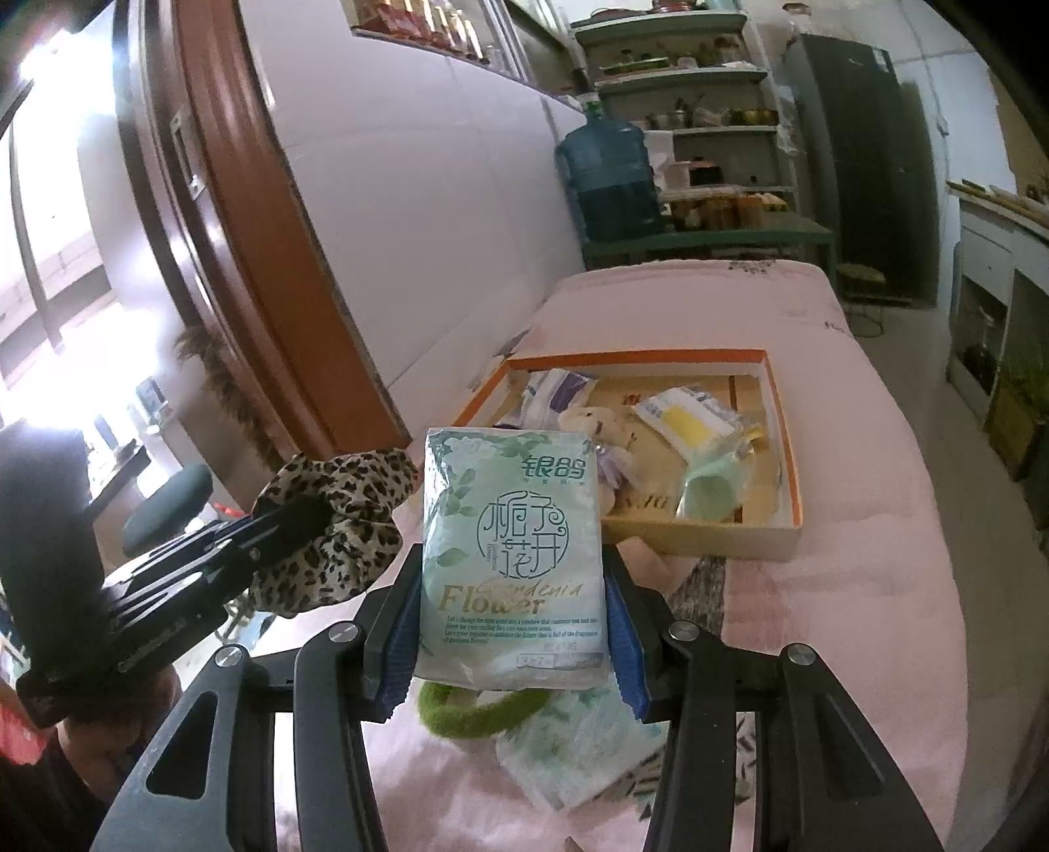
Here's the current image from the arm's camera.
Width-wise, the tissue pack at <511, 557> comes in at 2in.
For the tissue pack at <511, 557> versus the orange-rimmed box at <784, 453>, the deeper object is the orange-rimmed box.
